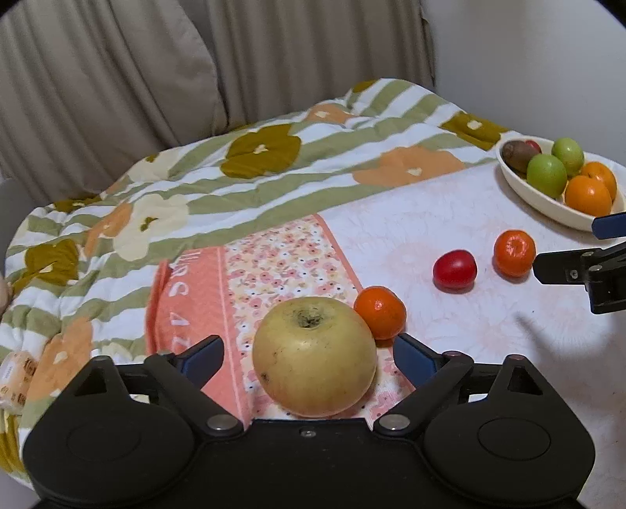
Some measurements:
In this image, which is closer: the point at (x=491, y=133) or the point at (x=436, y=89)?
the point at (x=491, y=133)
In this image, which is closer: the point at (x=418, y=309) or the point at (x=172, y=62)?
the point at (x=418, y=309)
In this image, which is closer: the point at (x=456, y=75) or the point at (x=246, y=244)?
the point at (x=246, y=244)
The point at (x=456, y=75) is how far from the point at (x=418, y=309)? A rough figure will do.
136 centimetres
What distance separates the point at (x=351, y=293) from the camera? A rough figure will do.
23 centimetres
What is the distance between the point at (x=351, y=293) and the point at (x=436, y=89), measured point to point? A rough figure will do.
148 centimetres
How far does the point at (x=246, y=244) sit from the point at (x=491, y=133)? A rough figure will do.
83 centimetres
